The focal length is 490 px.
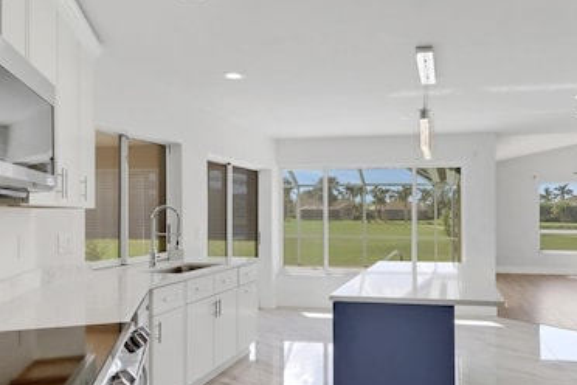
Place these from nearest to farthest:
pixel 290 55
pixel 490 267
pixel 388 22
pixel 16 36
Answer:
pixel 16 36 → pixel 388 22 → pixel 290 55 → pixel 490 267

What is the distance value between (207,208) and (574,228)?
29.8ft

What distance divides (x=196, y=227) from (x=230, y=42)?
7.46ft

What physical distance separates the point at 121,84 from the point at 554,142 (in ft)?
27.2

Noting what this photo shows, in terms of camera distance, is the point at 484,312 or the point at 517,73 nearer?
the point at 517,73

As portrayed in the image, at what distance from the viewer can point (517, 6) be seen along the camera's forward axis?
254 centimetres

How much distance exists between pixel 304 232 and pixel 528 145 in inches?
195

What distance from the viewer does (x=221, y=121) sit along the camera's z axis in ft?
18.6

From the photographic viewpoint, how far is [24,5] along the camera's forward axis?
209 centimetres

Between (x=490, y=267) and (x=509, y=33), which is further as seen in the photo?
(x=490, y=267)

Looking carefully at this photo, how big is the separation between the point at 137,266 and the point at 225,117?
2.19 meters

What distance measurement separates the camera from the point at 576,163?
10.5 meters

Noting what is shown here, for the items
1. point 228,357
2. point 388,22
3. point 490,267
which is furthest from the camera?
point 490,267

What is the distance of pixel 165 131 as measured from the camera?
4606 mm

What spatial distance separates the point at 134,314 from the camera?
2148 mm

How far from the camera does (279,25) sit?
2949 mm

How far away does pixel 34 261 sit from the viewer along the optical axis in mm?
2954

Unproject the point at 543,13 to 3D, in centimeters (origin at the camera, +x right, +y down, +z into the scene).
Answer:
(139, -97, 260)

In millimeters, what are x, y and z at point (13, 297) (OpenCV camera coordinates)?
(-1329, 521, 2556)

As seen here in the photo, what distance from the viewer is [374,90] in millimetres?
4387

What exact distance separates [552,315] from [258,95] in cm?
477

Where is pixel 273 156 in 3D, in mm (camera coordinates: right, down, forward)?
(-182, -514, 7272)

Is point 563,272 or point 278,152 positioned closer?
point 278,152
